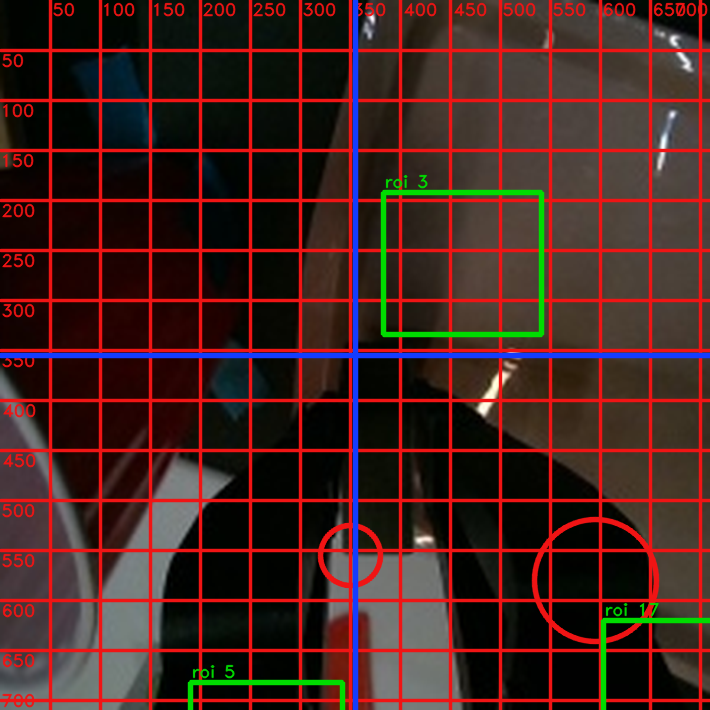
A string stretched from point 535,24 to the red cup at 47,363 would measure 12.8 cm.
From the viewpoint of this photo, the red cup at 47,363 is 9.5 cm away.
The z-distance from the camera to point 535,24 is 13.0 cm.
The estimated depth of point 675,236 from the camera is 14.4 cm.
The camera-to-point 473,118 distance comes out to 14.7 cm.
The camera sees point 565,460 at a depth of 17.7 cm.
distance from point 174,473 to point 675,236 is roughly 20.8 cm
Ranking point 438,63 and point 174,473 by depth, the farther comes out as point 174,473.
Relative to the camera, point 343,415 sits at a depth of 12.9 cm.
